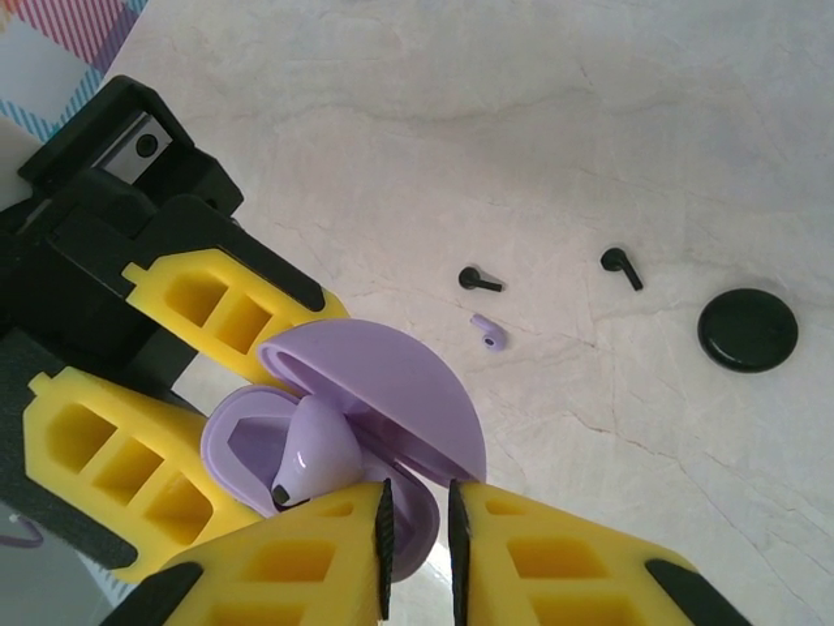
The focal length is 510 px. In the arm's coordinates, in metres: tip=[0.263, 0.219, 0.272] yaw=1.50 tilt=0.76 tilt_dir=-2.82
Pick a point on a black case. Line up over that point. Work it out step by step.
Black case: at (747, 329)
Where the gripper would land: (425, 505)
Gap right in the image: about 0.112 m
Gap up in the image: about 0.068 m
Image right, in the arm's axes = (cos(yaw), sin(yaw)) = (cos(1.50), sin(1.50)) = (0.071, 0.997)
Image up, in the arm's axes = (-sin(yaw), cos(yaw)) = (-0.997, 0.071)
Move = gap right * image right + gap up * image up = 0.112 * (0.071, 0.997) + 0.068 * (-0.997, 0.071) = (-0.060, 0.116) m
Target = tip + move = (0.263, 0.219) + (-0.060, 0.116) = (0.203, 0.335) m
Length of the move = sqrt((-0.060)^2 + 0.116^2) = 0.131 m
Already lined up (within 0.02 m)? 0.131 >= 0.02, so no
